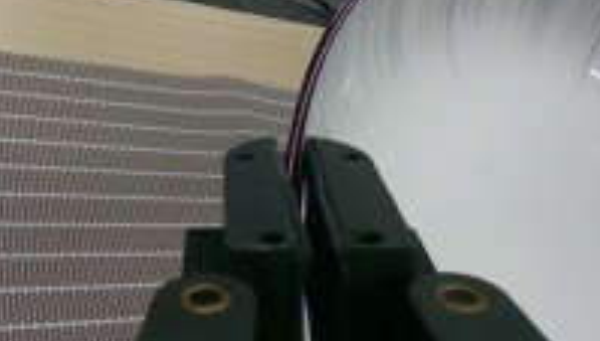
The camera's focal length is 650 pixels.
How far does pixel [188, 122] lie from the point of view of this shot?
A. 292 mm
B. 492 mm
A
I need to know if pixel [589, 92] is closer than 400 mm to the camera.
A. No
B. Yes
B
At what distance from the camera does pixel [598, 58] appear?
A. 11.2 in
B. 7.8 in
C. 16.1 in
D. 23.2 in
B
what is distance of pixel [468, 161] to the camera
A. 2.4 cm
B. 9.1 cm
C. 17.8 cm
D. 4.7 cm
C
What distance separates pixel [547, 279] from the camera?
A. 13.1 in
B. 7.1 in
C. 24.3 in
B
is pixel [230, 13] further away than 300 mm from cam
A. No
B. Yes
B
